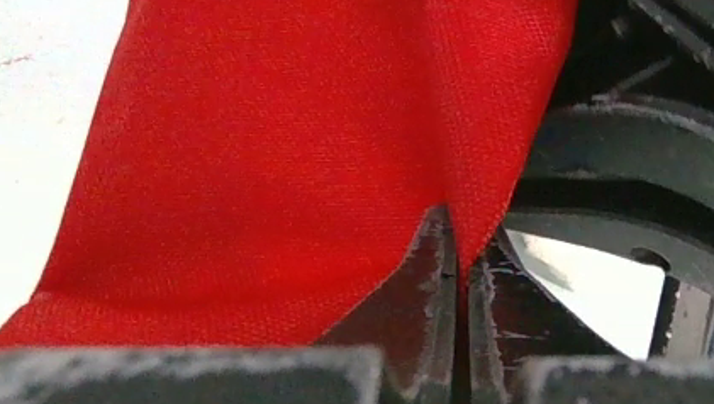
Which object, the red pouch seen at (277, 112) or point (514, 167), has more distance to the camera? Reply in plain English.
The red pouch seen at (277, 112) is the more distant one.
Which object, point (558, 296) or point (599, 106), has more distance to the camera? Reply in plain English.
Point (558, 296) is the more distant one.
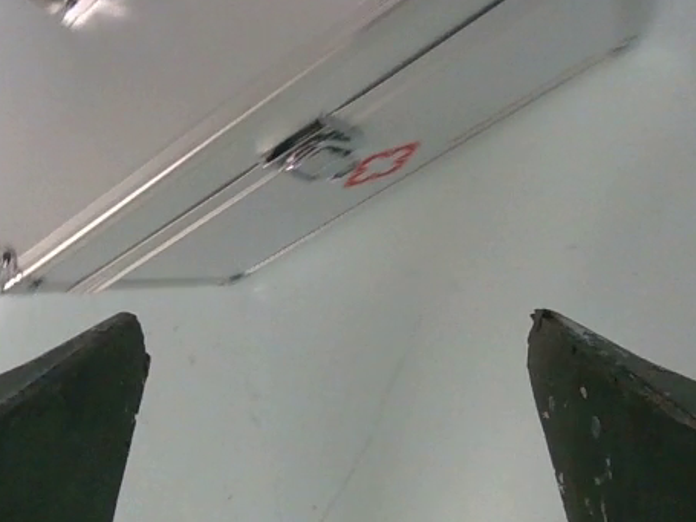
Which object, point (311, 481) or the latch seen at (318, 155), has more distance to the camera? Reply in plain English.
Point (311, 481) is the more distant one.
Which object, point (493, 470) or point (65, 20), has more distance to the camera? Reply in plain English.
Point (493, 470) is the more distant one.
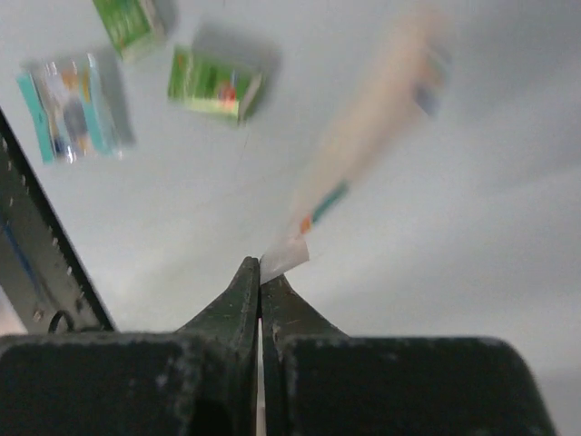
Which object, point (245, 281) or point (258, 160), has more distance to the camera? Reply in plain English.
Point (258, 160) is the more distant one.
